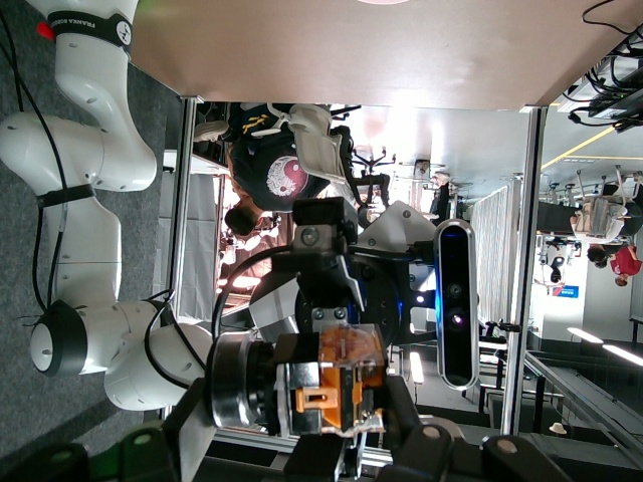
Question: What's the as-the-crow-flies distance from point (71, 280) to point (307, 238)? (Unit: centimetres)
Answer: ~48.2 cm

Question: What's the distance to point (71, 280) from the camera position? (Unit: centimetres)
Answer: It's 57.2 cm away.

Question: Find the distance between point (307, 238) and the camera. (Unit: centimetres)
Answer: 26.0 cm from the camera.

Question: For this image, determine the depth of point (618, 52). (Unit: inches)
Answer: 34.7 in.

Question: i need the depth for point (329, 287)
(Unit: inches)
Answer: Looks like 10.6 in.

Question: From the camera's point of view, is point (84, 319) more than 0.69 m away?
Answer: nope

